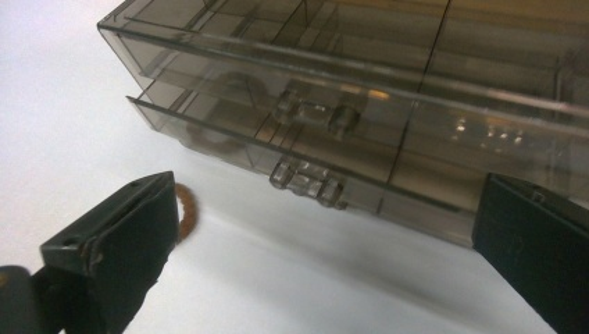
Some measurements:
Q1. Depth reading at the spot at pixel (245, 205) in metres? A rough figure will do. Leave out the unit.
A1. 0.20

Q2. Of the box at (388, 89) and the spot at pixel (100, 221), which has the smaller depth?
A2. spot at pixel (100, 221)

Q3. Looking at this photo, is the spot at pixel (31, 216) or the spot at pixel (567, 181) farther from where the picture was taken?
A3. spot at pixel (31, 216)

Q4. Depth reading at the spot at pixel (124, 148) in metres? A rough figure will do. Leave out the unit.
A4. 0.24

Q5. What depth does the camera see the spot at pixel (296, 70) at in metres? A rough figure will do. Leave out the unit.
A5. 0.12

